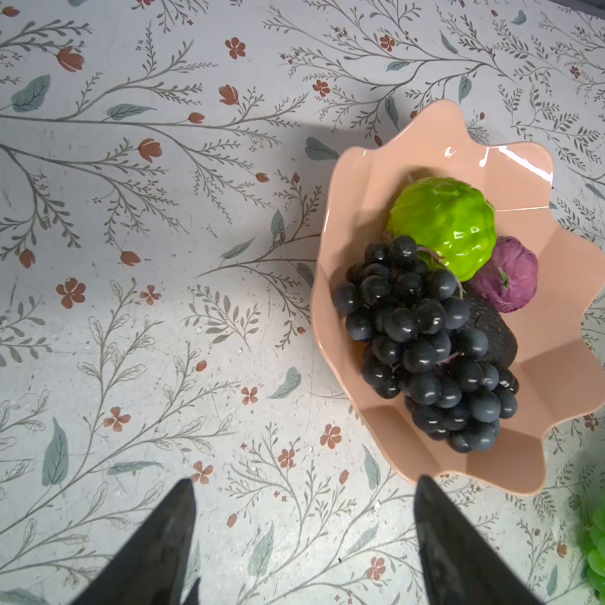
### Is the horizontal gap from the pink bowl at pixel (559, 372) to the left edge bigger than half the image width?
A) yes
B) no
A)

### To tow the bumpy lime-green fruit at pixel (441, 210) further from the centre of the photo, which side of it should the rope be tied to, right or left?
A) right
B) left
A)

